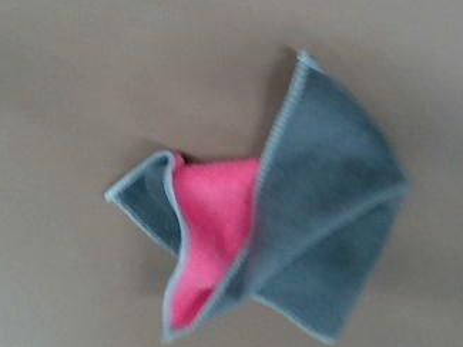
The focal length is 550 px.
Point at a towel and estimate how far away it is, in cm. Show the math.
Location: (284, 229)
Opposite edges: (164, 302), (389, 147)
Size in pixels = √((389 - 164)² + (302 - 147)²) = 273 px
Real size ≈ 18.6 cm
Distance from the camera = focal length × real size / size in pixels = 550 × 18.6 / 273 = 37.5 cm
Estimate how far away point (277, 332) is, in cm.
43.5
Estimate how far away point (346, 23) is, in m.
0.335
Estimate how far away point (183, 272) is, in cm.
36.6
